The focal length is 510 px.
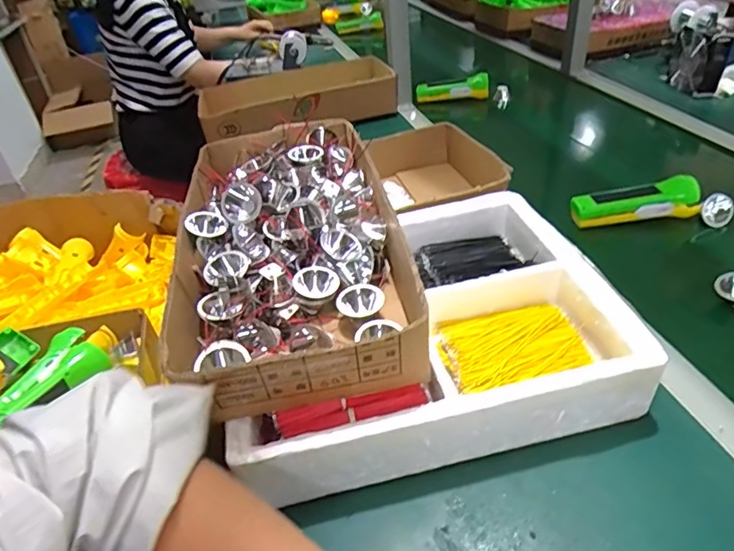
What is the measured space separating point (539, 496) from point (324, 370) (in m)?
0.214

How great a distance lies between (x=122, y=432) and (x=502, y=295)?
399 mm

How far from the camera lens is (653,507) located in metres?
0.415

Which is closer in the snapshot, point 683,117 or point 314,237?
point 314,237

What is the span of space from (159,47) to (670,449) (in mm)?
1361

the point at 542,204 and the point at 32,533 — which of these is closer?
the point at 32,533

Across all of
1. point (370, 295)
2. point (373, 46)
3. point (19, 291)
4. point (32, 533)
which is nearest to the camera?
point (32, 533)

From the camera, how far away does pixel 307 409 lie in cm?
44.5

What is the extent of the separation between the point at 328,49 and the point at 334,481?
131.1 cm

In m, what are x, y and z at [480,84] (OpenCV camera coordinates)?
(0.252, -0.424, 1.126)

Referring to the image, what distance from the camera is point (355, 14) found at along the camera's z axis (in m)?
1.828

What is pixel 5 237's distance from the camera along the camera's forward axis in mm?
895

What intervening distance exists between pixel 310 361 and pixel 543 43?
4.188ft

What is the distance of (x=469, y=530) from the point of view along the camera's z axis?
0.420 meters

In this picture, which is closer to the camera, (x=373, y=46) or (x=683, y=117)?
(x=683, y=117)

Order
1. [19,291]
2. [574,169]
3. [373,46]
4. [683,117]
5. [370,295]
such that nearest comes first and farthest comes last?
[370,295], [19,291], [683,117], [574,169], [373,46]

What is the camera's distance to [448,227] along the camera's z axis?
2.156 ft

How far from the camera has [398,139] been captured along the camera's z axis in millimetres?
863

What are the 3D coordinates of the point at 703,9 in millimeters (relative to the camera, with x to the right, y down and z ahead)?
(703, -556, 1058)

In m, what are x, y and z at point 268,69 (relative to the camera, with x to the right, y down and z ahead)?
(-0.237, -0.497, 1.224)

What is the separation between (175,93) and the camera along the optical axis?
1.478 meters

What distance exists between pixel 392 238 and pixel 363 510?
0.842 ft

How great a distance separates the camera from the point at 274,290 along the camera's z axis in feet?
1.590
